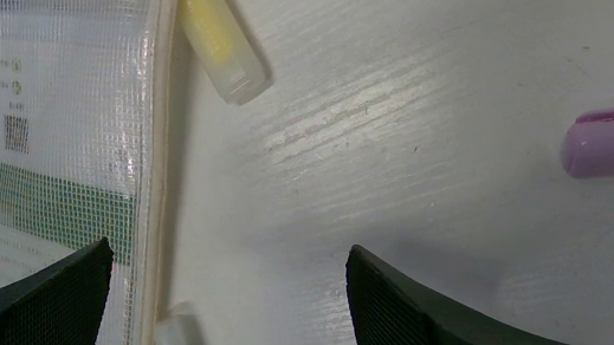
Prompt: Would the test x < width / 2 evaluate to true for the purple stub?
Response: No.

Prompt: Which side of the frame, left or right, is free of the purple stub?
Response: Left.

